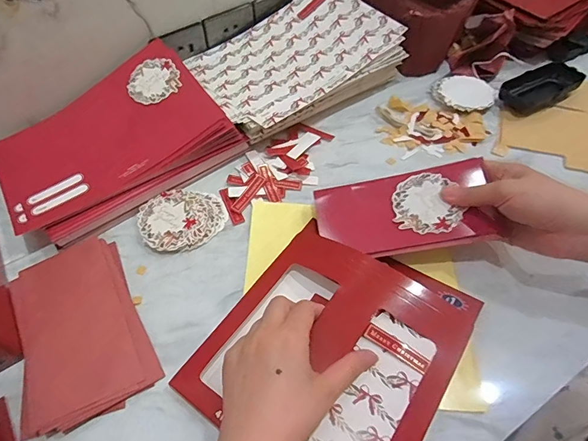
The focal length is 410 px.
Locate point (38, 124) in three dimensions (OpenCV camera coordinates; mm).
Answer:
(-343, -129, 516)

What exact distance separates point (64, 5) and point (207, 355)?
0.444 meters

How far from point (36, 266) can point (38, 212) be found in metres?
0.062

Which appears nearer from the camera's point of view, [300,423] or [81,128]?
[300,423]

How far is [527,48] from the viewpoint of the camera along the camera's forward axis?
2.147ft

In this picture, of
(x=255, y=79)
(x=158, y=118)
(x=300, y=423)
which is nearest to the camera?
(x=300, y=423)

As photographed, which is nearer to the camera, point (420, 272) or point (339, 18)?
point (420, 272)

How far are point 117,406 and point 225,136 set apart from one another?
31.6 centimetres

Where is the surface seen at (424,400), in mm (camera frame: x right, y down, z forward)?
(106, 147, 346)

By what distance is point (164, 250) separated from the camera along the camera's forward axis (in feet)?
1.453

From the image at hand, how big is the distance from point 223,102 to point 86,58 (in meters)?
0.191

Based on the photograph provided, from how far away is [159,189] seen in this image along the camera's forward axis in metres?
0.486

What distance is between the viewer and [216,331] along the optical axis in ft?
1.289

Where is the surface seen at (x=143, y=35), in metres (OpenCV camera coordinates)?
(-0.208, -0.256, 0.545)

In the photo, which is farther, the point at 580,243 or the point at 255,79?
the point at 255,79

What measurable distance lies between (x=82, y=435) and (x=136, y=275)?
0.159m

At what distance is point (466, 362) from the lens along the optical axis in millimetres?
375

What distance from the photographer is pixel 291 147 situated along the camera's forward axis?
53.9 centimetres

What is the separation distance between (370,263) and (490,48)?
0.438 meters

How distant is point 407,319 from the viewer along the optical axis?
0.380 m

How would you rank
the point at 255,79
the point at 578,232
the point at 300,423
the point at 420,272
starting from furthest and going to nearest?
1. the point at 255,79
2. the point at 420,272
3. the point at 578,232
4. the point at 300,423

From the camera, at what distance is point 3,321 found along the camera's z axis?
1.256 feet

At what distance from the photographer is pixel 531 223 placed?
0.377 m
